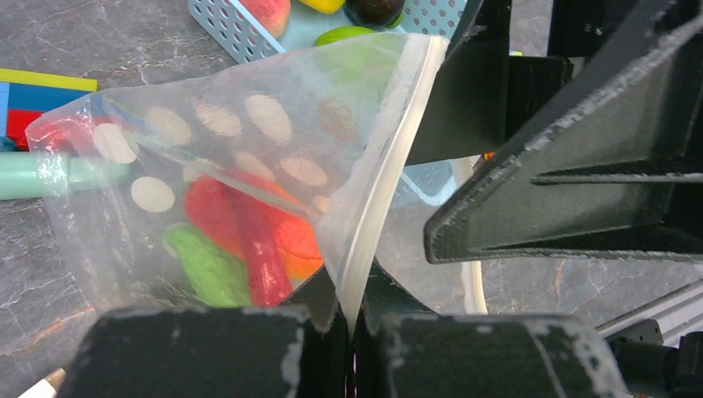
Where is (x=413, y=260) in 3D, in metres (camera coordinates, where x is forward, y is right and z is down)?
(0.376, 0.059, 0.063)

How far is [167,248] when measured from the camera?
26.7 cm

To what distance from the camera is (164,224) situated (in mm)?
269

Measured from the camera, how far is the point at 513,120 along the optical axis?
0.18 m

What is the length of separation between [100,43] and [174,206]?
157mm

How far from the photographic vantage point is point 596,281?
1.603 feet

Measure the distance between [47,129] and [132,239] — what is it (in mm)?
92

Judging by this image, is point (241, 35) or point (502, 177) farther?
point (241, 35)

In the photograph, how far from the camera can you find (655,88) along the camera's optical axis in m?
0.09

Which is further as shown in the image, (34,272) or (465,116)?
(34,272)

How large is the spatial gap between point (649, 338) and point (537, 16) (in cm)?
49.9

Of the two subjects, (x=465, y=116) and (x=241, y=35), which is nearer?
(x=465, y=116)

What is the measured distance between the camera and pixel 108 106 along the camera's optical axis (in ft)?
0.86

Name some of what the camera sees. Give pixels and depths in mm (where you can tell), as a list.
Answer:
- zipper (390, 157)
- zip-top bag (208, 165)
- blue basket (232, 24): 285 mm

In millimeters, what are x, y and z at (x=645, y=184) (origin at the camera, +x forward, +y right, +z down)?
(101, 82, -5)

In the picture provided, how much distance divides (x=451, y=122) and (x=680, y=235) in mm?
106

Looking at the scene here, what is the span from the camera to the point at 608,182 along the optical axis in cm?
9.5

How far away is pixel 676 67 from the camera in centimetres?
8.7
